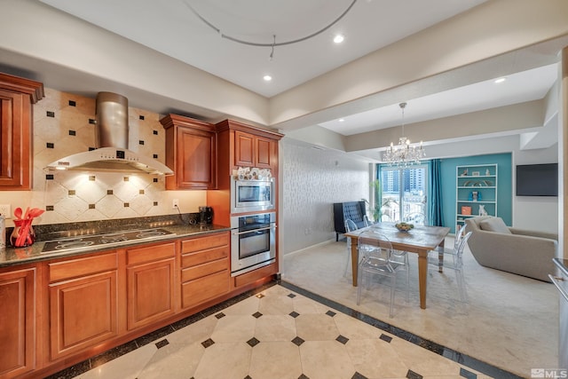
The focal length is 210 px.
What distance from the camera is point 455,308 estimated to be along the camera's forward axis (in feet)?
8.21

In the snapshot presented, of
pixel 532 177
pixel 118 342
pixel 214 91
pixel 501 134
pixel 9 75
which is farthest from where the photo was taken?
pixel 532 177

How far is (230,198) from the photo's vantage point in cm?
275

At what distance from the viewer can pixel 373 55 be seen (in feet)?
7.22

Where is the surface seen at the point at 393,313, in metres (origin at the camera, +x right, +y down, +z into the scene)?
(1.25, 1.42, 2.41)

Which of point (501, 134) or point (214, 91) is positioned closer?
point (214, 91)

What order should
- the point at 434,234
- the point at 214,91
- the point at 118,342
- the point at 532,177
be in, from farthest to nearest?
the point at 532,177, the point at 434,234, the point at 214,91, the point at 118,342

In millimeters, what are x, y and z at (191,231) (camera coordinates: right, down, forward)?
(-1091, 491, 2482)

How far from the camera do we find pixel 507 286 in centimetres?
304

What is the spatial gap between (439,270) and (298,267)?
2404 mm

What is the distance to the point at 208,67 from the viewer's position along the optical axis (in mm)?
2424

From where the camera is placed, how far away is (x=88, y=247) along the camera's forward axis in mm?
1770

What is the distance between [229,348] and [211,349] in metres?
0.16

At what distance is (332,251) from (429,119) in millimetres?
3464

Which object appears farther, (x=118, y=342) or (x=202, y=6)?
(x=118, y=342)

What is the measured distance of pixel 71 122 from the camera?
2152mm

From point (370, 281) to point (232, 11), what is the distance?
12.0 ft

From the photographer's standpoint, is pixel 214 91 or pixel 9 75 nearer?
pixel 9 75

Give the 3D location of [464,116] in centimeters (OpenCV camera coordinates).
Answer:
(342, -138, 400)

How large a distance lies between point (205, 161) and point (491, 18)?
307 cm

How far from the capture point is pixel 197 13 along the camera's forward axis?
1.71m

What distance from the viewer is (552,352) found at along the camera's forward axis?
182 cm

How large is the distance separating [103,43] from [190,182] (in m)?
1.52
